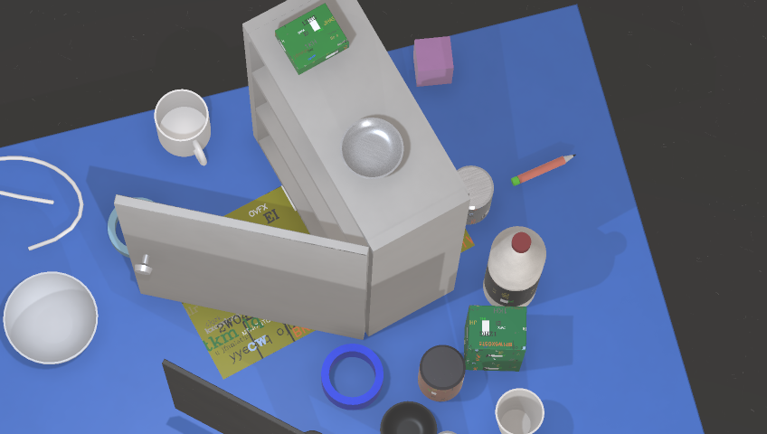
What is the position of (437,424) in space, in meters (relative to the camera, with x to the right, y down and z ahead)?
(0.088, 0.339, 4.668)

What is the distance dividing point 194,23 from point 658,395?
4.425 ft

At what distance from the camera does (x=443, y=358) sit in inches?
180.42

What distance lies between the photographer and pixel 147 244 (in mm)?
4347

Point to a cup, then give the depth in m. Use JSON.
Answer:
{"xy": [519, 411], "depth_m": 4.671}

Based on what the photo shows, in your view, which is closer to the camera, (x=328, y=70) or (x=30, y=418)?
(x=328, y=70)

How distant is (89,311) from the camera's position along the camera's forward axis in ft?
15.335

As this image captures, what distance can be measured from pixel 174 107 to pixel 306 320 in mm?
439

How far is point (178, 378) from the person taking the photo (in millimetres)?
4257

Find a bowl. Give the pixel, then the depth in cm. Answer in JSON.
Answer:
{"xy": [51, 317], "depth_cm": 469.6}

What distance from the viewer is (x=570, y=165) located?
4779 millimetres

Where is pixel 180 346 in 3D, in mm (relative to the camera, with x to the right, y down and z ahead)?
(-333, 213, 4692)

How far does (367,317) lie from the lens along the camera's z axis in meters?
4.580

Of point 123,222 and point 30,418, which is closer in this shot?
point 123,222

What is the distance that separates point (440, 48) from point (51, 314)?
777 millimetres

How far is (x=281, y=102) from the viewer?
4375 mm

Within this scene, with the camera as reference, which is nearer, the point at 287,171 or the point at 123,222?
the point at 123,222

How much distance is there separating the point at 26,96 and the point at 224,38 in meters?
0.396

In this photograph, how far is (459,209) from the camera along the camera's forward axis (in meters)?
4.165
